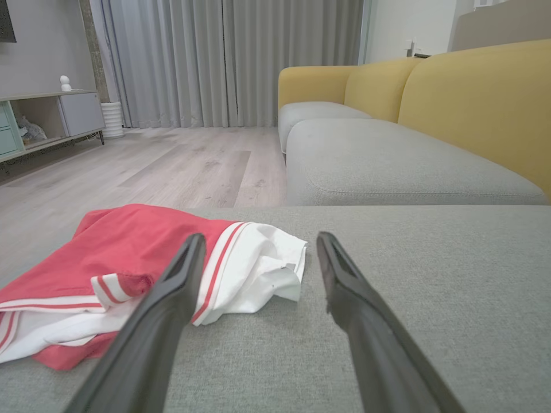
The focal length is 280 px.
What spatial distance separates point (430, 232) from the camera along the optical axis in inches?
13.60

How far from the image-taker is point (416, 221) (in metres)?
0.377

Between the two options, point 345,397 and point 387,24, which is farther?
point 387,24

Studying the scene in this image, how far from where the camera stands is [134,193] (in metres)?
1.487

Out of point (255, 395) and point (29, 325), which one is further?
point (29, 325)

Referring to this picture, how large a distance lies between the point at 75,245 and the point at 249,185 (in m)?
1.370

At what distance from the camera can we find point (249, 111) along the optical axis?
11.745ft

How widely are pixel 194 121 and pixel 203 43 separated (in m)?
0.906

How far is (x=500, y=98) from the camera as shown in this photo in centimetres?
87.1

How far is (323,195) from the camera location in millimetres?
630

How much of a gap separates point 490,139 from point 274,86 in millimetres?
2950

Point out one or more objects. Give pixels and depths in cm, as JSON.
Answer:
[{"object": "garment", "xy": [121, 281], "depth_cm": 17.6}]

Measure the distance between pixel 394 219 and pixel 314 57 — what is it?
11.453 ft

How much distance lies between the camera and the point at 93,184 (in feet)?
5.324

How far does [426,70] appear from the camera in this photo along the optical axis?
1346 millimetres

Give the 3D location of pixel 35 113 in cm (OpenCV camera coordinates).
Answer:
(-189.2, -74.2, 207.6)

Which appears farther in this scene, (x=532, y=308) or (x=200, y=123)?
(x=200, y=123)

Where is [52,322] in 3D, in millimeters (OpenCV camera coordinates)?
(-174, 90, 200)
